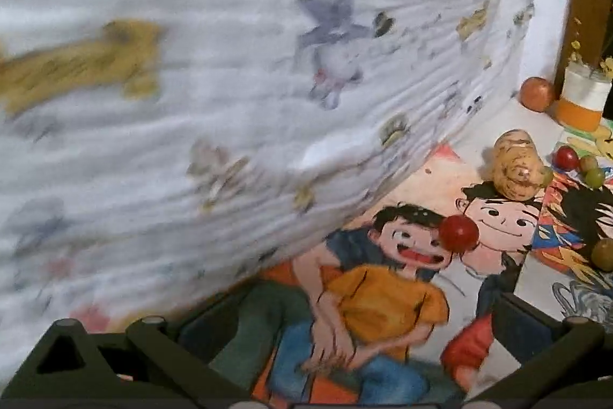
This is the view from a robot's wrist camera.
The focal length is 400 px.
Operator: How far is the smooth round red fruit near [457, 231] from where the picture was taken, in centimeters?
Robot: 29.8
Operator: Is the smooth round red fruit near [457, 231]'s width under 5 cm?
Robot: yep
